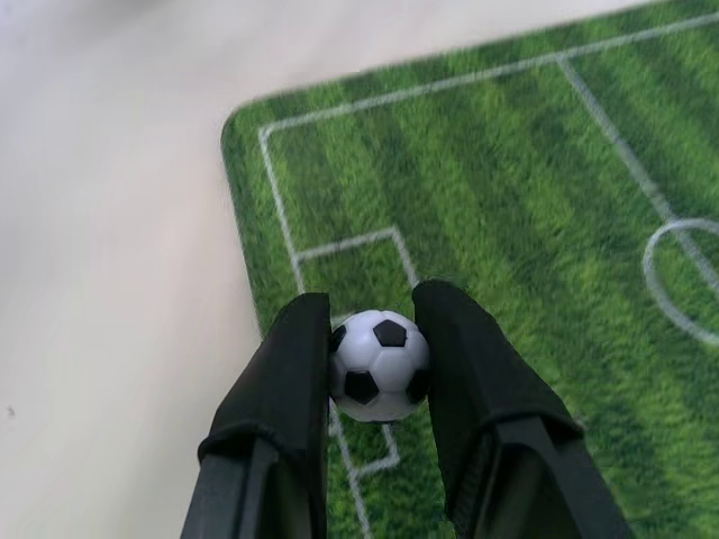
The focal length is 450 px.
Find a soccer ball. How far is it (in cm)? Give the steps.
Pixel: (379, 364)
Endpoints: (379, 310), (379, 422)
Span in pixels = 422 − 310 = 112 px
Real span ≈ 2.1 cm
Distance from the camera = focal length × real span / span in pixels = 450 × 2.1 / 112 = 8.4 cm
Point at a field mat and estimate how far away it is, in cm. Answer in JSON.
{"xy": [539, 191], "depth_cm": 14.0}
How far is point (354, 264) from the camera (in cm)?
13.5
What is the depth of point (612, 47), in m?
0.16
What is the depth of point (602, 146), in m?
0.15
